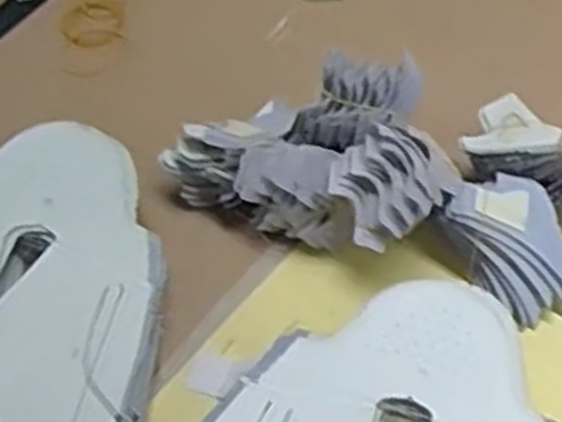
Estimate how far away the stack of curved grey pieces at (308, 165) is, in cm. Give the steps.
Edge pixels: (158, 160), (450, 162)
Real size ≈ 17.7 cm
Size in the image = √((450 − 158)² + (162 − 160)²) = 292 px
Focal length ≈ 950 px
Depth = focal length × real size / size in the image = 950 × 17.7 / 292 = 57.6 cm
